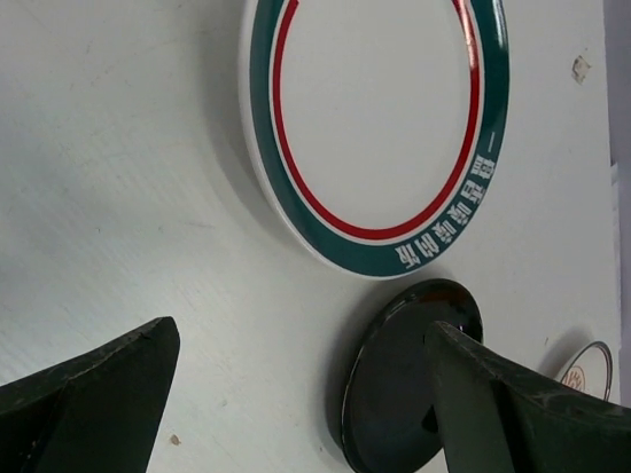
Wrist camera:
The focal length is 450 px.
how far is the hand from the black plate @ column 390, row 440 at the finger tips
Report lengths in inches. I'd put it at 8.3 in.
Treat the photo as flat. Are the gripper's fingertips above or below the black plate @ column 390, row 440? In the photo, the gripper's fingertips are above the black plate @ column 390, row 440.
